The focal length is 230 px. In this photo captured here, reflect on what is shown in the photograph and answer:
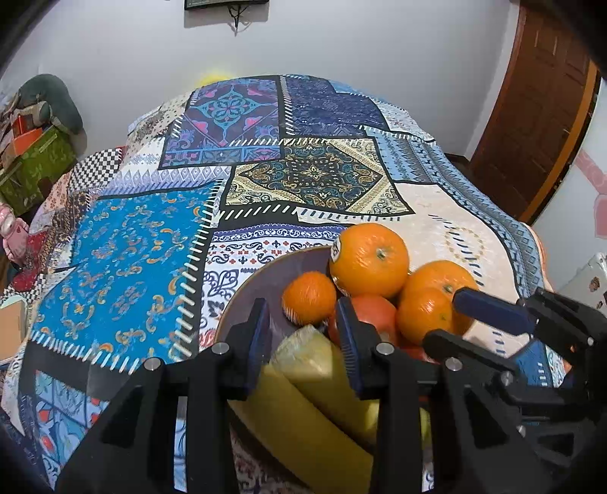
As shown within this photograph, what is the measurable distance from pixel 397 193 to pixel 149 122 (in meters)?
0.539

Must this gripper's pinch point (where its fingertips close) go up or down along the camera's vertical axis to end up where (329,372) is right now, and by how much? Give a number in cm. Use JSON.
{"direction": "down", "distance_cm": 3.3}

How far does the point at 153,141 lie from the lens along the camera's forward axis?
0.303m

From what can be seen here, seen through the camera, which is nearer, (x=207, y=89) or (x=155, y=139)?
(x=155, y=139)

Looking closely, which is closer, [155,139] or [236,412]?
[236,412]

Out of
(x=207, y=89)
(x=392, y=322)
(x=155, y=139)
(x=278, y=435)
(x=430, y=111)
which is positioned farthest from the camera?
(x=430, y=111)

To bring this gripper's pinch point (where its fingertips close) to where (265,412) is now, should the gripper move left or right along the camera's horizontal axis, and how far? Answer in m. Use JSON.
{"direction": "left", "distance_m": 0.018}

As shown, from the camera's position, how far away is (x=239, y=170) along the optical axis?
1.036 ft

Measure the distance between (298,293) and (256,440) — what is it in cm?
9.6

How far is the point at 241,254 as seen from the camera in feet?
0.628

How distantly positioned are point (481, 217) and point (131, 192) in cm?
51.1

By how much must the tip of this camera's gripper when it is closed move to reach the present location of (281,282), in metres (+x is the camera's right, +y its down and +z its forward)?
(-0.017, -0.007, 0.042)

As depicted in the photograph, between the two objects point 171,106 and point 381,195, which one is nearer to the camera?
point 381,195

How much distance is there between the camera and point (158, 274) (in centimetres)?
17.1

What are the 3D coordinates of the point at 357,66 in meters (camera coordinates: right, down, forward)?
(0.302, -1.021, 1.018)

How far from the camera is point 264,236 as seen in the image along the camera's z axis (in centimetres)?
20.7

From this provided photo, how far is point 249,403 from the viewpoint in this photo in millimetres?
90

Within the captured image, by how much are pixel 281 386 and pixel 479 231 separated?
27.4 centimetres

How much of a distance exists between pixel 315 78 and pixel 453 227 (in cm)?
50.2

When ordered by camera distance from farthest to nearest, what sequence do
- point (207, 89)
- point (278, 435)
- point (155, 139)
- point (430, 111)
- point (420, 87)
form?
point (430, 111)
point (420, 87)
point (207, 89)
point (155, 139)
point (278, 435)

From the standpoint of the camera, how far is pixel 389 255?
159mm

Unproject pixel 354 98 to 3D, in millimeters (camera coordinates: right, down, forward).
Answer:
(113, -334, 446)

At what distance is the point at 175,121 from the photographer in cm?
32.1

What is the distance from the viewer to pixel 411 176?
343 millimetres

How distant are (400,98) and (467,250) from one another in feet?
4.845

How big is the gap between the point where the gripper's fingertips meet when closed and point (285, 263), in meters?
0.057

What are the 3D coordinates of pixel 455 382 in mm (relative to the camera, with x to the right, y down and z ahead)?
(48, 44, 54)
